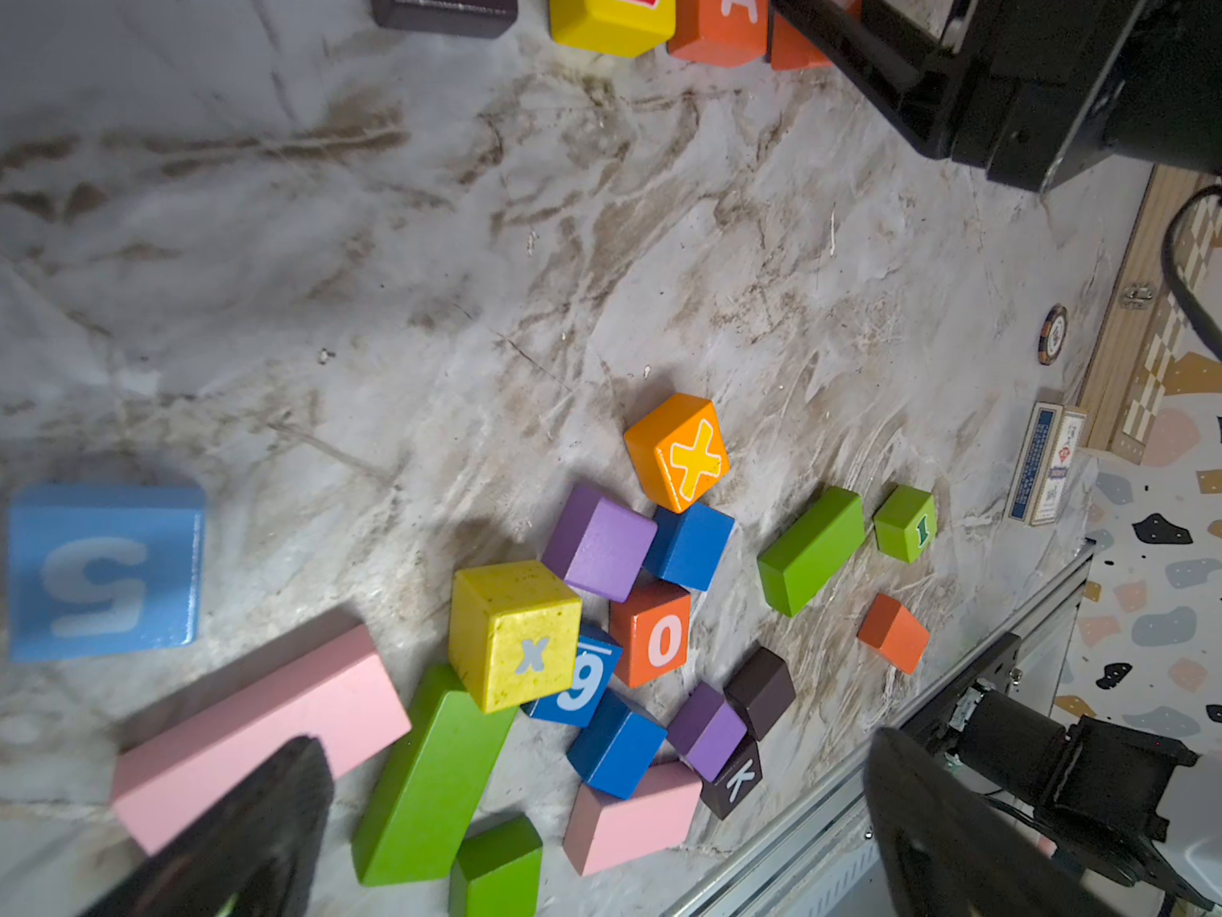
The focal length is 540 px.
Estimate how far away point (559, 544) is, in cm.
18.3
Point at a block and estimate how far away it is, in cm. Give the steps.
Position in the image: (102, 543)
Edge pixels: (106, 485), (106, 654)
Size in pixels = 654 - 485 = 169 px
True size: about 3.3 cm
Distance from the camera = focal length * true size / size in pixels = 540 * 3.3 / 169 = 10.5 cm
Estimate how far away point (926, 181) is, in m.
0.264
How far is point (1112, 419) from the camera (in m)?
0.447
